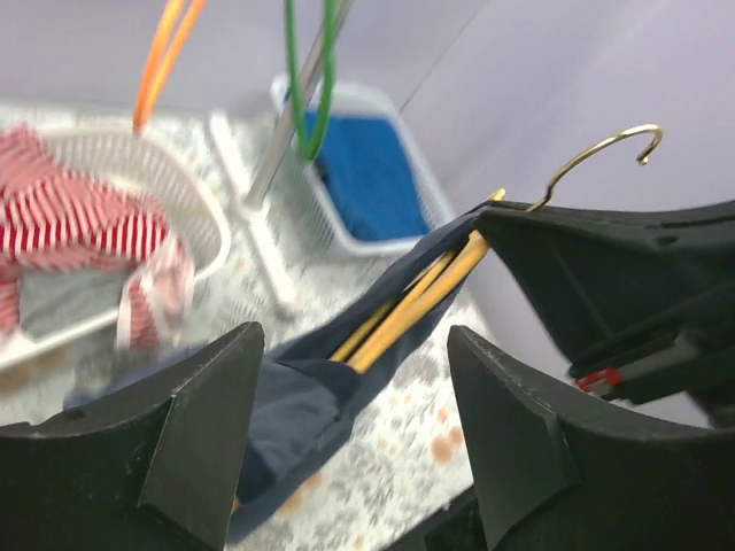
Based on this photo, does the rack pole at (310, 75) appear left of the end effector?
Yes.
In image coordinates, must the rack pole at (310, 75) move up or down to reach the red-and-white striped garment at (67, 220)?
Down.
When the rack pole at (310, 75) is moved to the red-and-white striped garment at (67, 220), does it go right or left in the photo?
Left.
